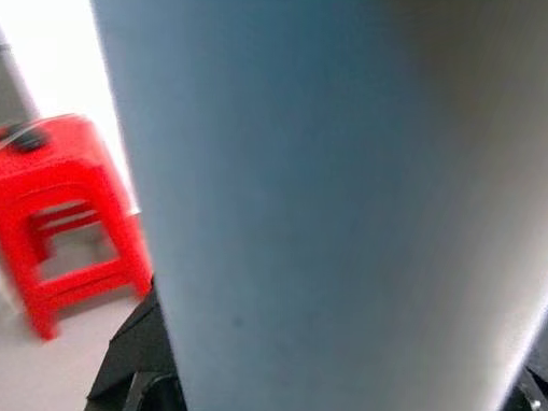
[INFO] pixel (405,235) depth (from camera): 4 cm
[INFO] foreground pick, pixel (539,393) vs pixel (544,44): pixel (544,44)
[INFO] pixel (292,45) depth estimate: 4 cm
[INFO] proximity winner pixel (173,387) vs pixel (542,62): pixel (542,62)
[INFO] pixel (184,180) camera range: 5 cm
